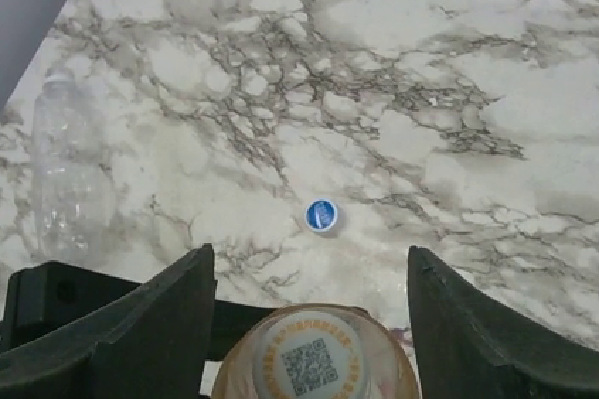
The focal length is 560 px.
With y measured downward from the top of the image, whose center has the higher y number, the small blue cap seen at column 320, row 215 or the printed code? the printed code
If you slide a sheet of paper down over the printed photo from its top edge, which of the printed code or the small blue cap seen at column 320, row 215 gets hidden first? the small blue cap
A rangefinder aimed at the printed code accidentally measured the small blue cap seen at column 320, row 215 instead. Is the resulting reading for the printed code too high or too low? too high
